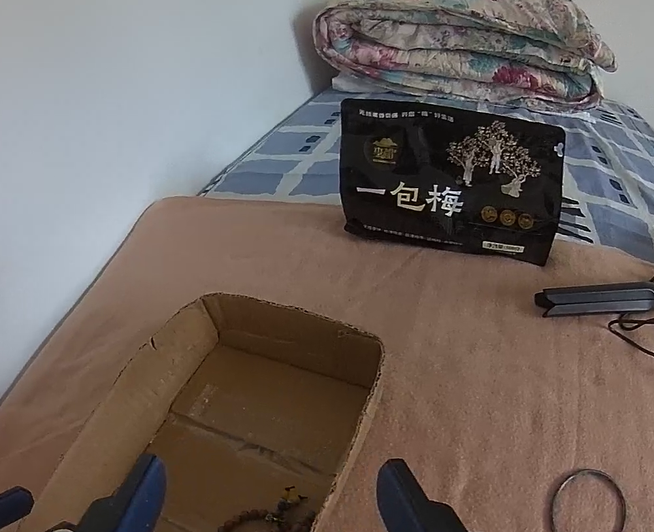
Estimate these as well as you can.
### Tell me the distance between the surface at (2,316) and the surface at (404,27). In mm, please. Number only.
984

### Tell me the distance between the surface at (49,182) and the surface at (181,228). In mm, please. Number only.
188

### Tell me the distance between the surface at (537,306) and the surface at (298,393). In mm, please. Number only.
248

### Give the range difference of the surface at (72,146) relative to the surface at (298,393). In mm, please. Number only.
112

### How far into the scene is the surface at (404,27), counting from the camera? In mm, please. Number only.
847

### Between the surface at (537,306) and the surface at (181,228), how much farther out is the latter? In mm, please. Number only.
154

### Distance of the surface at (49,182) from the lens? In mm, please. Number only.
392

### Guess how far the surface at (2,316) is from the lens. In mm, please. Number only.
342

